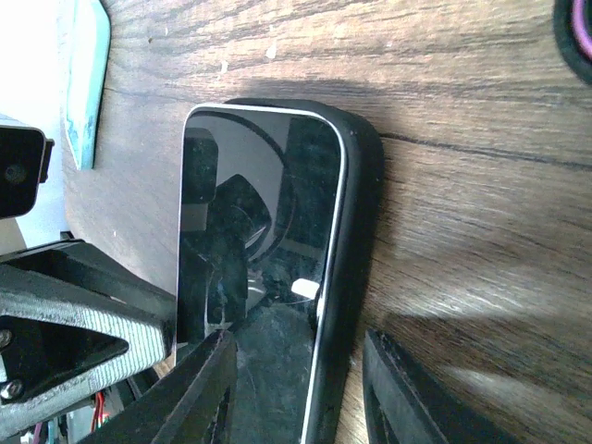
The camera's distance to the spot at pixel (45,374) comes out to 15cm.
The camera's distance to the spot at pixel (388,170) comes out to 9cm.
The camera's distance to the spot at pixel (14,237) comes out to 18cm.
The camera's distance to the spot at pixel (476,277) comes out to 8cm.
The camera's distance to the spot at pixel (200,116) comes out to 12cm.
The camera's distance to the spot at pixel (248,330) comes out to 12cm.
